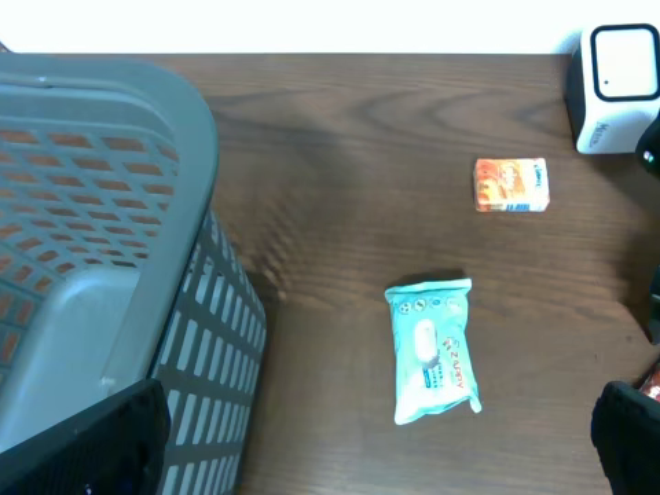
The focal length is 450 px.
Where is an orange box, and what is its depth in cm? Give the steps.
Position in the image: (509, 178)
Endpoints: (475, 184), (547, 184)
Size in the image = 547 - 475 = 72 px
Actual size: about 7.6 cm
Distance = focal length * actual size / size in the image = 450 * 7.6 / 72 = 47.5 cm
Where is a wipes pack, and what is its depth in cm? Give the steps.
Position in the image: (436, 384)
Endpoints: (427, 282), (438, 413)
Size in the image = sqrt((438 - 427)^2 + (413 - 282)^2) = 131 px
Actual size: about 12.1 cm
Distance = focal length * actual size / size in the image = 450 * 12.1 / 131 = 41.6 cm
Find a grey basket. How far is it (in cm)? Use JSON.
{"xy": [94, 294], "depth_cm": 46.0}
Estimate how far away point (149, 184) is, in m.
0.316
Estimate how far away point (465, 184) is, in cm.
50.9
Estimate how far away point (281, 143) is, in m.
0.548
